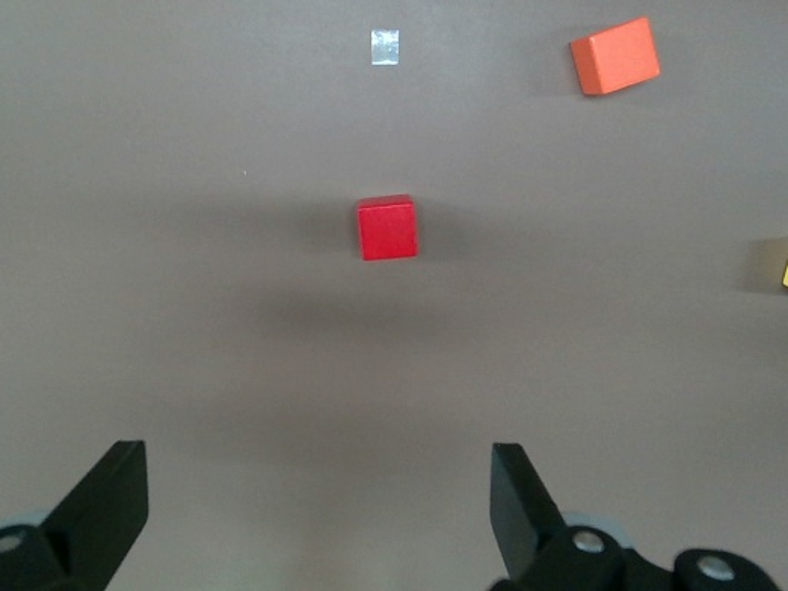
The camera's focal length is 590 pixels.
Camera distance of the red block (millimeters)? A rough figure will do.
The range from the camera to the red block is 517 millimetres.
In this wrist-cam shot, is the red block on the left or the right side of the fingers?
In the photo, the red block is found to the right of the gripper.
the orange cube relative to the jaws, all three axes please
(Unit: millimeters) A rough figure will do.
Along the gripper's own axes, the orange cube is offset from the fingertips by 221 millimetres right, 180 millimetres up and 329 millimetres forward.
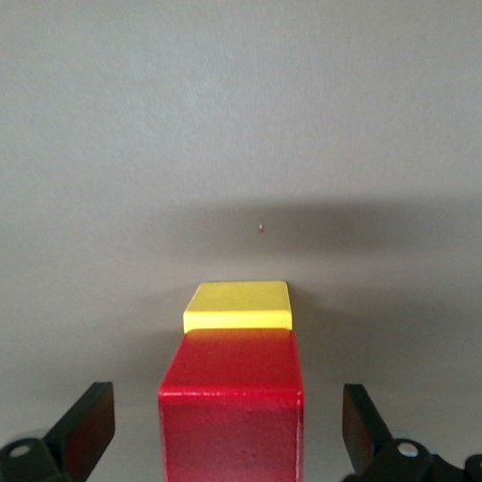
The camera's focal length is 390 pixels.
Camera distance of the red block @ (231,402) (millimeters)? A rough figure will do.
The range from the camera to the red block @ (231,402) is 134 millimetres.
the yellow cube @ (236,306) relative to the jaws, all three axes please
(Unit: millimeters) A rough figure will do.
Along the gripper's own axes, the yellow cube @ (236,306) is offset from the fingertips by 2 millimetres right, 31 millimetres up and 25 millimetres forward.
